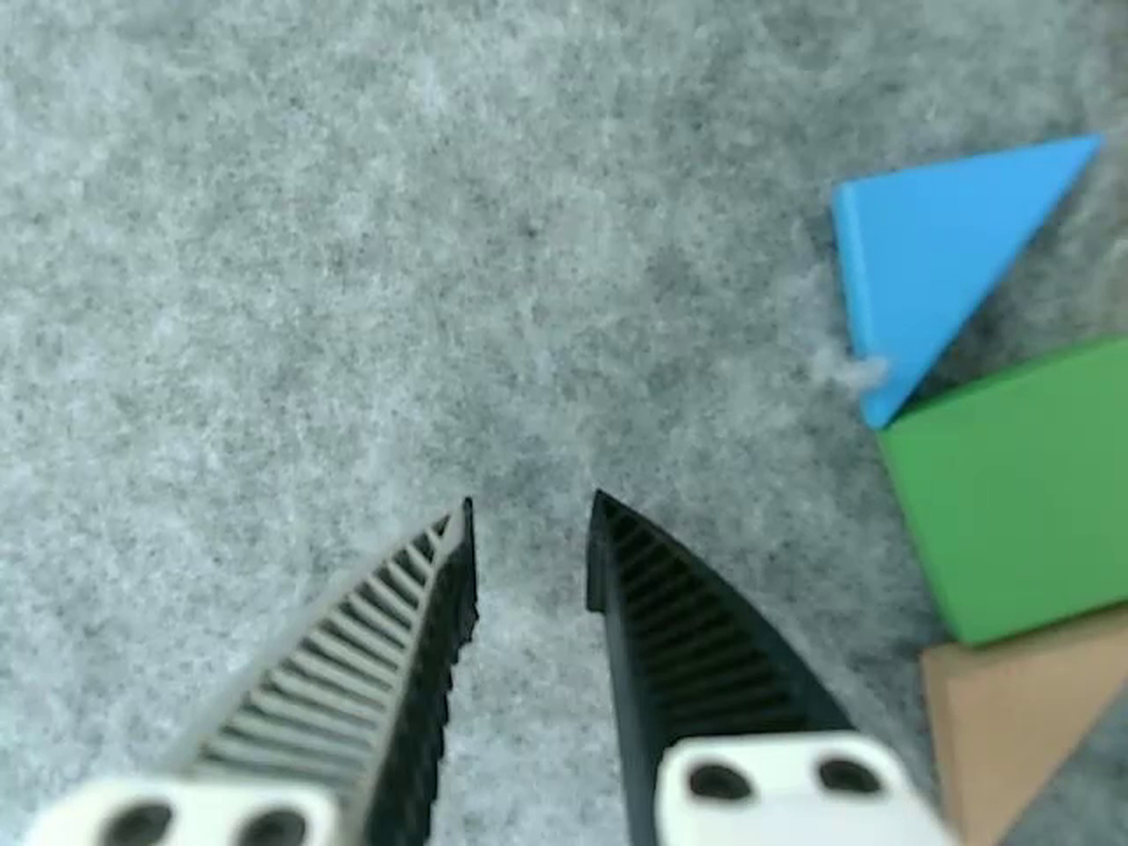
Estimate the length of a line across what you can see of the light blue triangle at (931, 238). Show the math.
Actual size ≈ 2.3 cm
Edges: (857, 180), (993, 287)
Apparent size = √((993 − 857)² + (287 − 180)²) = 173 px
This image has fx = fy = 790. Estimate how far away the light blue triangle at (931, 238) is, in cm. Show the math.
Depth = focal length × actual size ÷ apparent size = 790 × 2.3 ÷ 173 = 10.5 cm
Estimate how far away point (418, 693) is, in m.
0.088
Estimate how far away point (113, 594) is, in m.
0.137
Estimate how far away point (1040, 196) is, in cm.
10.5
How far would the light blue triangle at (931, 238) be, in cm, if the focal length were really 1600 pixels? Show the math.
Depth = focal length × actual size ÷ apparent size = 1600 × 2.3 ÷ 173 = 21.3 cm
